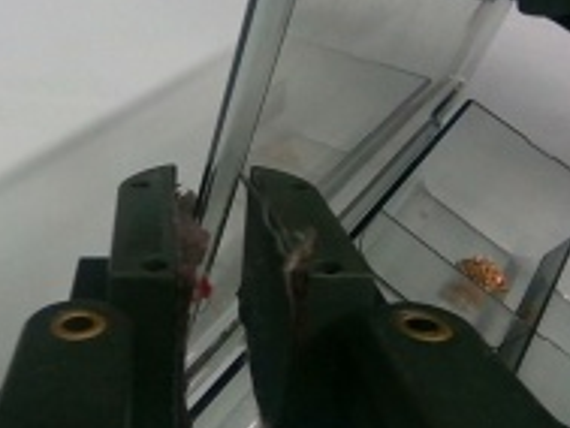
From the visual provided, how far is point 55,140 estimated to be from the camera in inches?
8.85

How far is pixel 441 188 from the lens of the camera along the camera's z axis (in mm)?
284

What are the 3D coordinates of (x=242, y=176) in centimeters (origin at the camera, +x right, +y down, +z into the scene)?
(-0.7, -0.6, 11.1)

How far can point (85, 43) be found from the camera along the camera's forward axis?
0.265 metres

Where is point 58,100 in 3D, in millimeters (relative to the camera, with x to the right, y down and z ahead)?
(-85, -43, 237)

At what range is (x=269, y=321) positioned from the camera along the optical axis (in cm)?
8.8

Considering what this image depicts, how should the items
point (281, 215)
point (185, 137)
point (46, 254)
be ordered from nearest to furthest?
point (281, 215)
point (46, 254)
point (185, 137)

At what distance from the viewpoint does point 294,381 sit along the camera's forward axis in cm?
8.0

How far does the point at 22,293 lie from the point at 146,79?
116mm

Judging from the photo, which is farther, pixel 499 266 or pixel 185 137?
pixel 499 266

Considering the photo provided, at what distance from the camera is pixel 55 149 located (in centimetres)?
22.2

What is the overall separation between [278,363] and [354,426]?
1.1cm

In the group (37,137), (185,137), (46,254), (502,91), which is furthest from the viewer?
(502,91)

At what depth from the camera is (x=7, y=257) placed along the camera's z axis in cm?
18.8

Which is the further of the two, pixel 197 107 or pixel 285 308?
pixel 197 107

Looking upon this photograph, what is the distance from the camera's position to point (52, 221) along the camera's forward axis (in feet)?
0.664

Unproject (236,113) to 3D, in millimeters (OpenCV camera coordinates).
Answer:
(-7, -15, 98)

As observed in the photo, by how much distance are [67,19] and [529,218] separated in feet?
0.666

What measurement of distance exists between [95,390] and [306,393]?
3.0 cm

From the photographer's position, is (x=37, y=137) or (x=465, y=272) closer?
(x=37, y=137)

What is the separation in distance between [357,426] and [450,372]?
0.61 inches

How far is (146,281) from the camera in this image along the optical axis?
75 mm

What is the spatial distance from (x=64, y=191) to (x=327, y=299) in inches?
6.12
